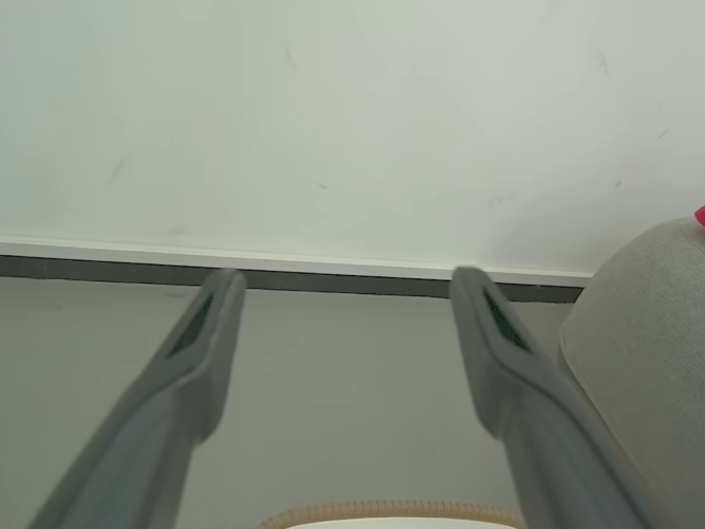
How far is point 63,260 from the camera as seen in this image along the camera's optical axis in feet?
2.404

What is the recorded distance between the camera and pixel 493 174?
2.572 ft

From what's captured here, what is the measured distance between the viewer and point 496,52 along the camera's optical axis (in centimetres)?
66.7

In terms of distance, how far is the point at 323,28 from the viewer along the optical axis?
60.9 cm

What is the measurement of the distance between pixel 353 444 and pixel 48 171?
1.731 ft

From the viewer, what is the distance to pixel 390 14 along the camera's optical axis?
613 mm

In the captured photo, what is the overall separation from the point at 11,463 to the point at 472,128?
27.43 inches

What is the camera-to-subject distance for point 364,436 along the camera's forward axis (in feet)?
2.157

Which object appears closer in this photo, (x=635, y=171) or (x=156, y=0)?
(x=156, y=0)

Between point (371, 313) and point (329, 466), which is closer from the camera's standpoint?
point (329, 466)

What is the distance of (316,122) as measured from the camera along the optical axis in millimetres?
682

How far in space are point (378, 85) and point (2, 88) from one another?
459 millimetres

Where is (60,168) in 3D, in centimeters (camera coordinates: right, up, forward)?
(-38.2, 12.6, 65.4)

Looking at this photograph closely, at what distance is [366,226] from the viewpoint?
80.5 centimetres

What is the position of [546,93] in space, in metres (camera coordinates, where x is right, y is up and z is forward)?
(0.272, 0.240, 0.716)

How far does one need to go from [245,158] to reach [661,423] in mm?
581

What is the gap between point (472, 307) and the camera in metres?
0.093

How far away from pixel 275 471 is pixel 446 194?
0.462 metres

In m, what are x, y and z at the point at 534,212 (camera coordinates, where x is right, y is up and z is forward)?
(0.297, 0.087, 0.847)

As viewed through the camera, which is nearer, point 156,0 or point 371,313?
point 156,0

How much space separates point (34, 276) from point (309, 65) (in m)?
0.504
